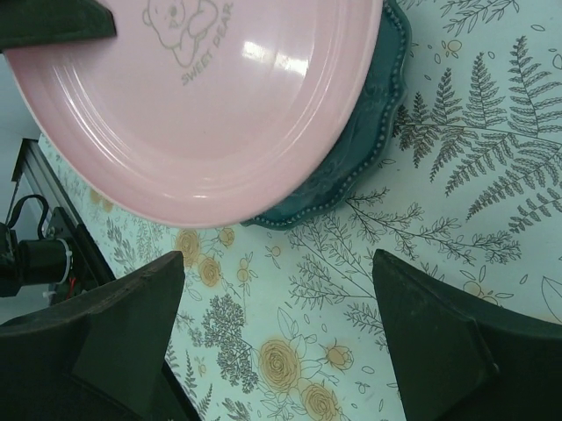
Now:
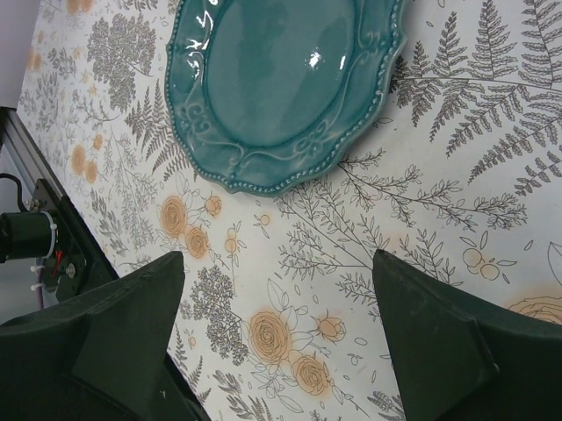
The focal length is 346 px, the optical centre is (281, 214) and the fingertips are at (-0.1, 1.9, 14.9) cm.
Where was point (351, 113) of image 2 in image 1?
[358, 155]
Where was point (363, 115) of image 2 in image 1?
[369, 157]
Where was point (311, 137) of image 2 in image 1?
[320, 175]
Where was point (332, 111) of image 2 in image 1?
[340, 153]
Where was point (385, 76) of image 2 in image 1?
[388, 123]
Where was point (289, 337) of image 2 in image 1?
[298, 365]
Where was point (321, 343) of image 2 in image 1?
[330, 371]
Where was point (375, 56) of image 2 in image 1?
[379, 105]
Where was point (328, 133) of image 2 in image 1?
[337, 173]
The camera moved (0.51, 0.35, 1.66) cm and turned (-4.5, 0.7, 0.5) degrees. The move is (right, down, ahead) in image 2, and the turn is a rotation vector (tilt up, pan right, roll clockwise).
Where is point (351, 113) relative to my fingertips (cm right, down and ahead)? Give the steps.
Match in image 1: (358, 155)
Lens distortion: small
With the camera's turn undone = (358, 155) rotated by (4.5, -0.7, -0.5) degrees = (354, 126)
Shift in y = 126 - 113 = 13 px
Pixels from centre = 126 - 214 = -88 px
Depth = (focal length × move down - pixels from centre × move ahead) / shift = (346 × 0.35 - (-88) × 1.66) / 13 = (121.1 - (-146.08)) / 13 = 267.18 / 13 = 20.6 cm
Right of the camera = (x - centre x) × depth / focal length = (351 - 281) × 20.6 / 346 = 4.2 cm
Down from the camera = (y - centre y) × depth / focal length = (113 - 214) × 20.6 / 346 = -6.0 cm
From the fingertips = (right, down, depth) - fingertips = (4.2, -6.0, 20.6) - (-0.1, 1.9, 14.9) = (4.3, -7.9, 5.7) cm
Is that point where the fingertips would close? no
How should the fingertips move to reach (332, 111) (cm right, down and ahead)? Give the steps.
Match in image 1: (340, 153)
Lens distortion: small
With the camera's turn undone = (340, 153) rotated by (4.5, -0.7, -0.5) degrees = (336, 124)
Shift in y = 124 - 111 = 13 px
Pixels from centre = 124 - 214 = -90 px
Depth = (focal length × move down - pixels from centre × move ahead) / shift = (346 × 0.35 - (-90) × 1.66) / 13 = (121.1 - (-149.4)) / 13 = 270.5 / 13 = 20.8 cm
Right of the camera = (x - centre x) × depth / focal length = (332 - 281) × 20.8 / 346 = 3.1 cm
Down from the camera = (y - centre y) × depth / focal length = (111 - 214) × 20.8 / 346 = -6.2 cm
From the fingertips = (right, down, depth) - fingertips = (3.1, -6.2, 20.8) - (-0.1, 1.9, 14.9) = (3.2, -8.1, 5.9) cm
Is that point where the fingertips would close? no
